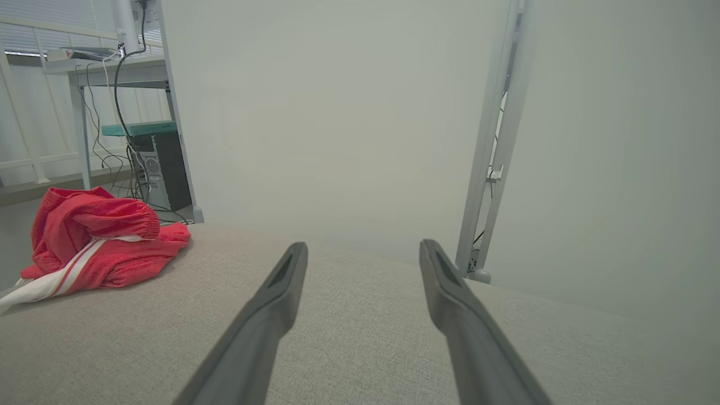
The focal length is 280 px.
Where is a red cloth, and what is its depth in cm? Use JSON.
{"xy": [81, 215], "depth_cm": 32.4}
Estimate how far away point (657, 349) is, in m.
0.28
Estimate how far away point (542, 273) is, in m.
0.62
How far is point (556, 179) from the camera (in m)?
0.55
